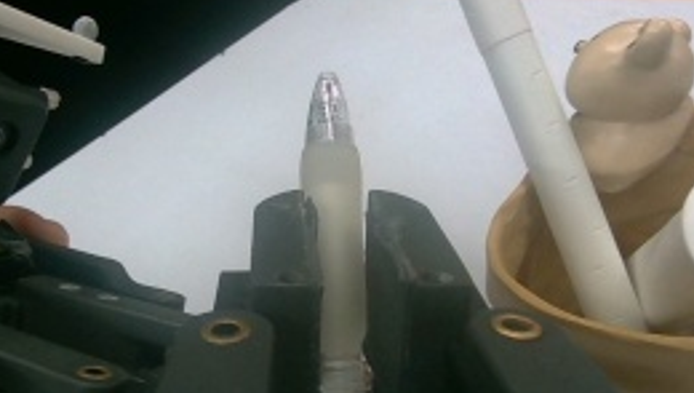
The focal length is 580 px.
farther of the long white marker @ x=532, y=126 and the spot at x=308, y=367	The long white marker @ x=532, y=126
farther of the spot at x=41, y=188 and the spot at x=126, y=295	The spot at x=41, y=188
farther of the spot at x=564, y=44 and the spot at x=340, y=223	The spot at x=564, y=44
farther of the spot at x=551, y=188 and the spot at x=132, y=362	The spot at x=551, y=188
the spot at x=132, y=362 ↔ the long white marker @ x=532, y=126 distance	106 mm
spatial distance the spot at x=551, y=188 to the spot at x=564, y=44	231 mm
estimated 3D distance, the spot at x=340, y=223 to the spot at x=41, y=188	375 mm
